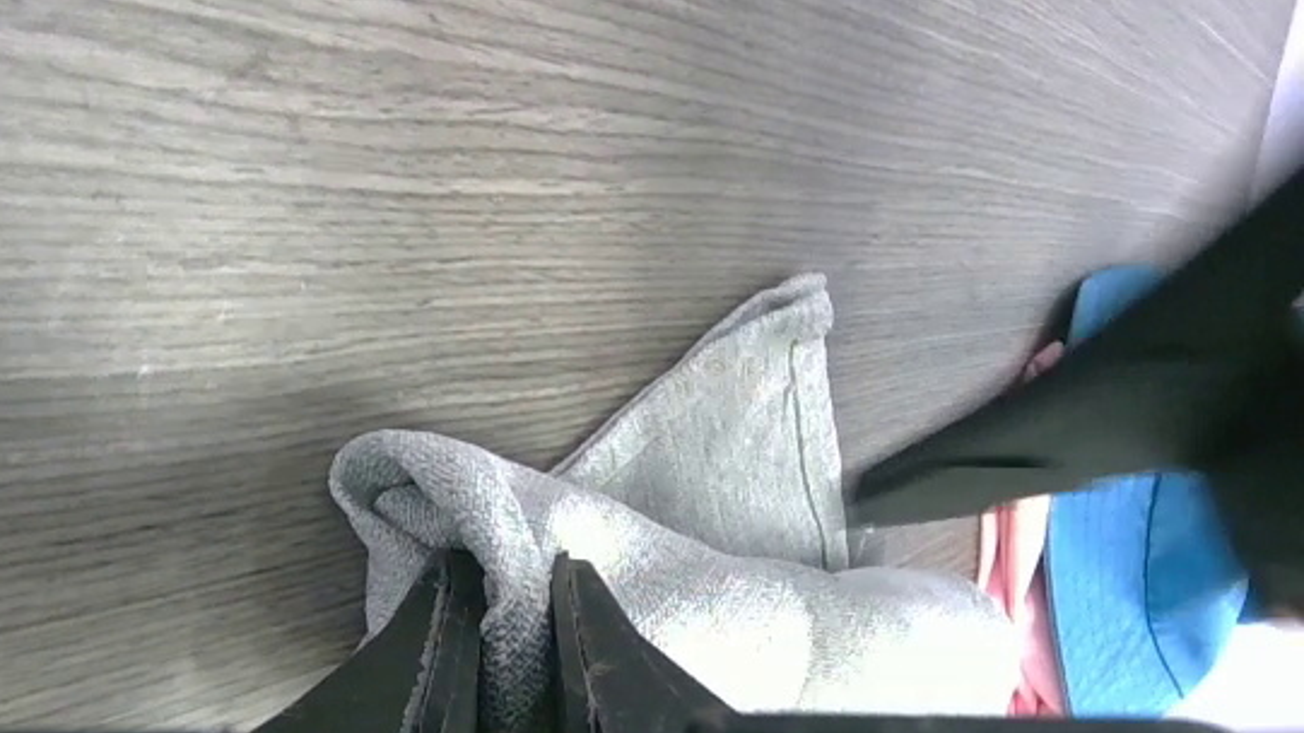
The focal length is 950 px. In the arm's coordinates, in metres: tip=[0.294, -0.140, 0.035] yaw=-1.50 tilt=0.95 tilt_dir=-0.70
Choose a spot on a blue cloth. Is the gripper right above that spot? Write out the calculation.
Blue cloth: at (1146, 579)
Spot straight below the gripper: (416, 537)
Error right in the image ≈ 0.339 m
Error up in the image ≈ -0.088 m
Image right, in the arm's axes = (cos(yaw), sin(yaw)) = (cos(-1.50), sin(-1.50)) = (0.071, -0.997)
Image up, in the arm's axes = (-sin(yaw), cos(yaw)) = (0.997, 0.071)
Move = error right × image right + error up × image up = 0.339 × (0.071, -0.997) + (-0.088) × (0.997, 0.071) = (-0.064, -0.344) m
Target = tip + move = (0.294, -0.140) + (-0.064, -0.344) = (0.230, -0.484) m
Distance to move = √((-0.064)² + (-0.344)²) = 0.350 m
Lined up (within 0.02 m)? 0.350 ≥ 0.02, so no
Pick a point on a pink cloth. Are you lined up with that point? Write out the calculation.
Pink cloth: at (1011, 575)
Spot straight below the gripper: (416, 537)
Error right in the image ≈ 0.293 m
Error up in the image ≈ -0.084 m
Image right, in the arm's axes = (cos(yaw), sin(yaw)) = (cos(-1.50), sin(-1.50)) = (0.071, -0.997)
Image up, in the arm's axes = (-sin(yaw), cos(yaw)) = (0.997, 0.071)
Move = error right × image right + error up × image up = 0.293 × (0.071, -0.997) + (-0.084) × (0.997, 0.071) = (-0.063, -0.298) m
Target = tip + move = (0.294, -0.140) + (-0.063, -0.298) = (0.231, -0.438) m
Distance to move = √((-0.063)² + (-0.298)²) = 0.305 m
Lined up (within 0.02 m)? 0.305 ≥ 0.02, so no
